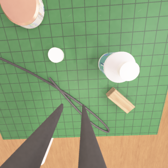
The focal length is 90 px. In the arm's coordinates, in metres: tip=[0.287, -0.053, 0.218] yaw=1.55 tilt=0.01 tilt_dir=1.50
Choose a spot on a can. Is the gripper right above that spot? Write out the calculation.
Can: pixel (24, 12)
Where the gripper would land: (78, 82)
Gap right in the picture ≈ -0.118 m
Gap up in the picture ≈ 0.166 m
Picture right, in the arm's axes = (cos(yaw), sin(yaw)) = (cos(1.55), sin(1.55)) = (0.021, 1.000)
Picture up, in the arm's axes = (-sin(yaw), cos(yaw)) = (-1.000, 0.021)
Move = gap right × picture right + gap up × picture up = -0.118 × (0.021, 1.000) + 0.166 × (-1.000, 0.021) = (-0.168, -0.115) m
Goal = tip + move = (0.287, -0.053) + (-0.168, -0.115) = (0.119, -0.168) m
Length of the move = √((-0.168)² + (-0.115)²) = 0.204 m
Lined up (within 0.02 m)? 0.204 ≥ 0.02, so no
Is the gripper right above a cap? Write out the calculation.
Cap: pixel (55, 55)
Where the gripper would land: (78, 82)
Gap right in the picture ≈ -0.060 m
Gap up in the picture ≈ 0.079 m
Picture right, in the arm's axes = (cos(yaw), sin(yaw)) = (cos(1.55), sin(1.55)) = (0.021, 1.000)
Picture up, in the arm's axes = (-sin(yaw), cos(yaw)) = (-1.000, 0.021)
Move = gap right × picture right + gap up × picture up = -0.060 × (0.021, 1.000) + 0.079 × (-1.000, 0.021) = (-0.080, -0.058) m
Goal = tip + move = (0.287, -0.053) + (-0.080, -0.058) = (0.207, -0.111) m
Length of the move = √((-0.080)² + (-0.058)²) = 0.099 m
Lined up (within 0.02 m)? 0.099 ≥ 0.02, so no
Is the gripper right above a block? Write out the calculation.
Block: pixel (120, 100)
Where the gripper would land: (78, 82)
Gap right in the picture ≈ 0.124 m
Gap up in the picture ≈ -0.042 m
Picture right, in the arm's axes = (cos(yaw), sin(yaw)) = (cos(1.55), sin(1.55)) = (0.021, 1.000)
Picture up, in the arm's axes = (-sin(yaw), cos(yaw)) = (-1.000, 0.021)
Move = gap right × picture right + gap up × picture up = 0.124 × (0.021, 1.000) + (-0.042) × (-1.000, 0.021) = (0.045, 0.123) m
Goal = tip + move = (0.287, -0.053) + (0.045, 0.123) = (0.332, 0.070) m
Length of the move = √(0.045² + 0.123²) = 0.131 m
Lined up (within 0.02 m)? 0.131 ≥ 0.02, so no
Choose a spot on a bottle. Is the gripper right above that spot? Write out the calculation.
Bottle: pixel (118, 66)
Where the gripper would land: (78, 82)
Gap right in the picture ≈ 0.072 m
Gap up in the picture ≈ 0.066 m
Picture right, in the arm's axes = (cos(yaw), sin(yaw)) = (cos(1.55), sin(1.55)) = (0.021, 1.000)
Picture up, in the arm's axes = (-sin(yaw), cos(yaw)) = (-1.000, 0.021)
Move = gap right × picture right + gap up × picture up = 0.072 × (0.021, 1.000) + 0.066 × (-1.000, 0.021) = (-0.064, 0.073) m
Goal = tip + move = (0.287, -0.053) + (-0.064, 0.073) = (0.223, 0.020) m
Length of the move = √((-0.064)² + 0.073²) = 0.097 m
Lined up (within 0.02 m)? 0.097 ≥ 0.02, so no
